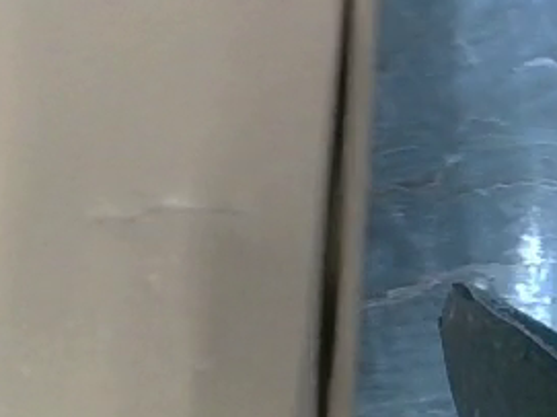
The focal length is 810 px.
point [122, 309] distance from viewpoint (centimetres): 20
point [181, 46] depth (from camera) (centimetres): 22
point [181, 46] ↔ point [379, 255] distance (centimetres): 11
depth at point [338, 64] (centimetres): 21
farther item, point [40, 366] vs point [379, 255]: point [379, 255]
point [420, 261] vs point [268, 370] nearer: point [268, 370]
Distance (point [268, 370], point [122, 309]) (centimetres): 4
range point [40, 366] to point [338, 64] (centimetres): 11
